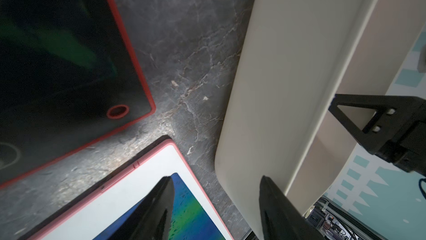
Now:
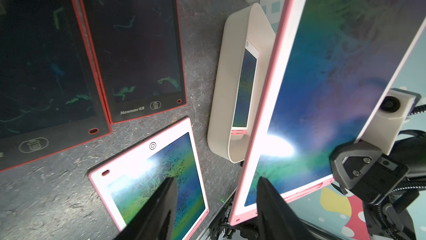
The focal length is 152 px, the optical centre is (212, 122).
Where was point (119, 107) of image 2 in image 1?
out of view
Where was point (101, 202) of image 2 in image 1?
out of view
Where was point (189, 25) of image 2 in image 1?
out of view
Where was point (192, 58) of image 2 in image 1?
out of view
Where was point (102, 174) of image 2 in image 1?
out of view
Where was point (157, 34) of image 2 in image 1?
out of view
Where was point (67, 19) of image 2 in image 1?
out of view
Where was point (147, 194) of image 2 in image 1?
out of view
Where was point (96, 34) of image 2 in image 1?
out of view
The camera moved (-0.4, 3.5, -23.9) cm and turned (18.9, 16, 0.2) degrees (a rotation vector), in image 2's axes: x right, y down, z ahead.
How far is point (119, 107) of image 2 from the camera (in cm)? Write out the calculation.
In image 1: out of view, so can't triangulate
Depth by eye: about 22.2 cm
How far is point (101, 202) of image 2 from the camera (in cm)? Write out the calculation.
In image 1: out of view, so can't triangulate
Depth by eye: about 21.6 cm
